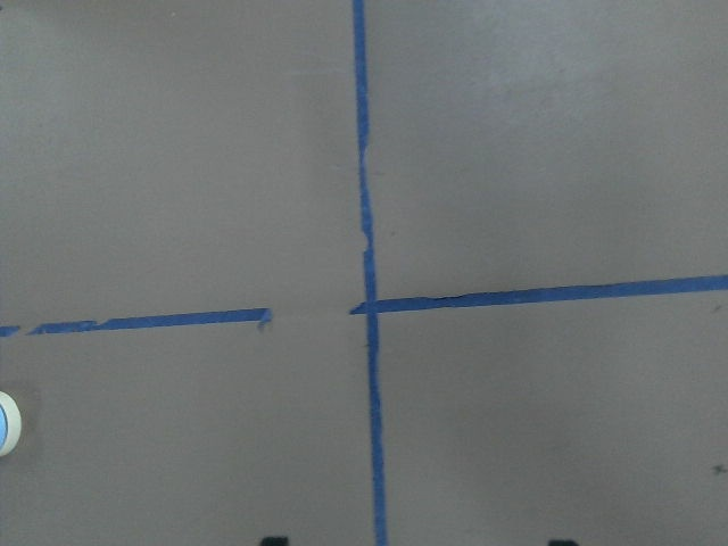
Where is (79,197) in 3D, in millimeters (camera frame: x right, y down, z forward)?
(-278, -72, 509)

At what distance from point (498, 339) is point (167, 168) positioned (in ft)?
1.081

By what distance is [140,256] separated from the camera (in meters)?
0.487

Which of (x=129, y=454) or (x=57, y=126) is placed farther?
(x=57, y=126)

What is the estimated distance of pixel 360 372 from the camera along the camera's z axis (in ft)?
1.393

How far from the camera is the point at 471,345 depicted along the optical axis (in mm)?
402

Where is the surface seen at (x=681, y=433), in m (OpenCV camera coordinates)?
(0.218, 0.112, 0.361)

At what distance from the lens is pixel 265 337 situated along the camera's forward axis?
1.471ft

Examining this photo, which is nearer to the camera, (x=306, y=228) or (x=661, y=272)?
(x=661, y=272)

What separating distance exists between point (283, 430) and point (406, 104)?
0.943 feet

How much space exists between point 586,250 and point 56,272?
0.479 meters

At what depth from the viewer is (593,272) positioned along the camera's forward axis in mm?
382

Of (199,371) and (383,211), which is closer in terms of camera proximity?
(383,211)

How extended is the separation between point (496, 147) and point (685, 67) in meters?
0.140

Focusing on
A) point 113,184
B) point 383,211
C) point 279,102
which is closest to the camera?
point 383,211

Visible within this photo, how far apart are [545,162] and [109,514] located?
48.6 centimetres

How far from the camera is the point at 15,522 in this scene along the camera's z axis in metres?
0.507

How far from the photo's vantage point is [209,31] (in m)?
0.481

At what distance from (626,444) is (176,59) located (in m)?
0.494

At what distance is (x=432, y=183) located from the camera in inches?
16.41

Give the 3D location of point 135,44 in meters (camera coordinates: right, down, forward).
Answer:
(-0.219, -0.217, 0.502)

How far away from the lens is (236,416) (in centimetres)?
45.1

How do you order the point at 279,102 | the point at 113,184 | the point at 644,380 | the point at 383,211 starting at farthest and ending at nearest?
the point at 113,184, the point at 279,102, the point at 383,211, the point at 644,380
